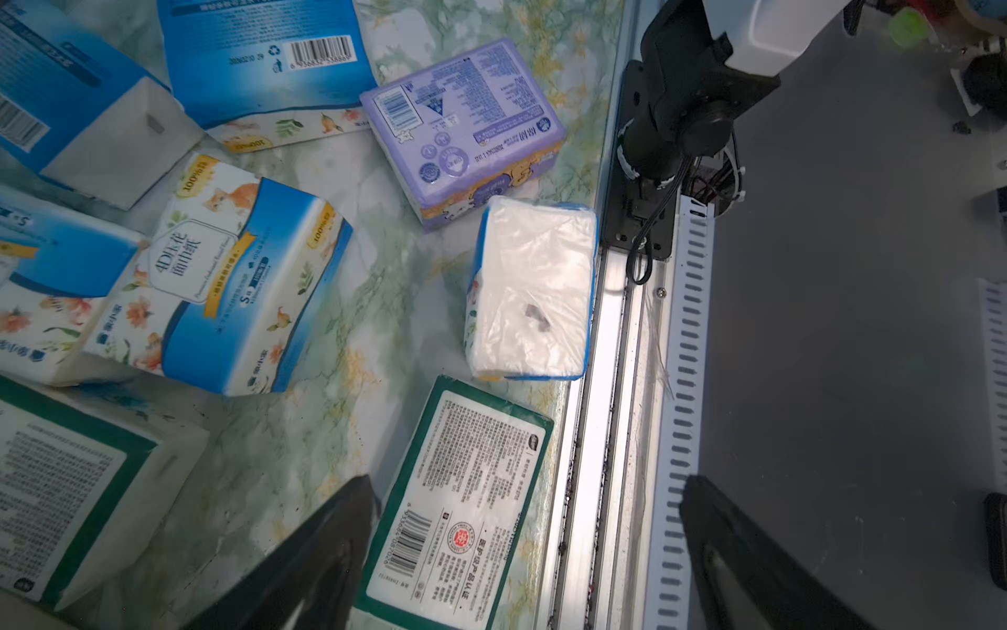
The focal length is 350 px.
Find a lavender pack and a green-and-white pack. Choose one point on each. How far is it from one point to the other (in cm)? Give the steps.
Lavender pack: pixel (463, 130), depth: about 27.4 cm
Green-and-white pack: pixel (457, 513), depth: about 23.6 cm
Gap across the image: about 25.7 cm
Depth gap = 27.4 - 23.6 = 3.8 cm
Distance = sqrt(gap across the image^2 + depth gap^2) = sqrt(25.7^2 + 3.8^2) = 26.0 cm
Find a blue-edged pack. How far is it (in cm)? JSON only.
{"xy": [531, 294], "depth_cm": 19.0}
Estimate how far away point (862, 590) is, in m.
0.325
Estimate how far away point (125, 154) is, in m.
0.261
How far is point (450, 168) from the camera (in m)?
0.268
